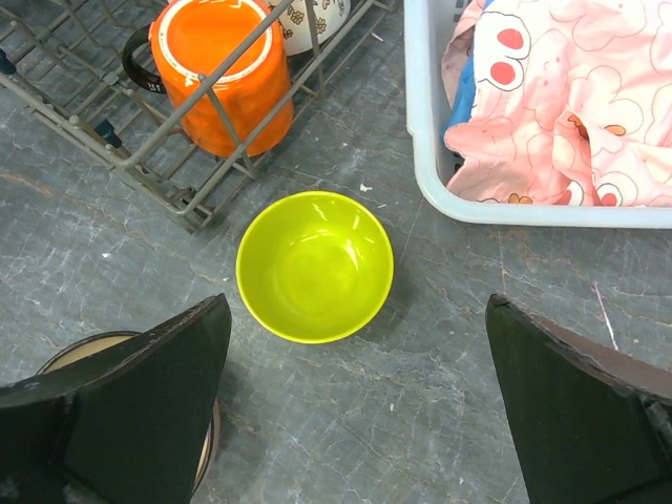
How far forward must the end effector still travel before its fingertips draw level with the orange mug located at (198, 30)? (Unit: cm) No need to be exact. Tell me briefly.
21 centimeters forward.
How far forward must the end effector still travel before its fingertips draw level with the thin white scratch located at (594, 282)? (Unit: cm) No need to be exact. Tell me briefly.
14 centimeters forward.
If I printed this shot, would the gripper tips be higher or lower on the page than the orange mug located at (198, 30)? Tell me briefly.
In the shot, the gripper tips appear lower than the orange mug located at (198, 30).
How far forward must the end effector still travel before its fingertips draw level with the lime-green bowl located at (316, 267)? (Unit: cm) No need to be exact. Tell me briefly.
14 centimeters forward.
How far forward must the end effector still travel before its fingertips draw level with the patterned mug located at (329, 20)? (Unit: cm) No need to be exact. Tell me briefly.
29 centimeters forward.
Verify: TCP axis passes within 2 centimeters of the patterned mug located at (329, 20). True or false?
false
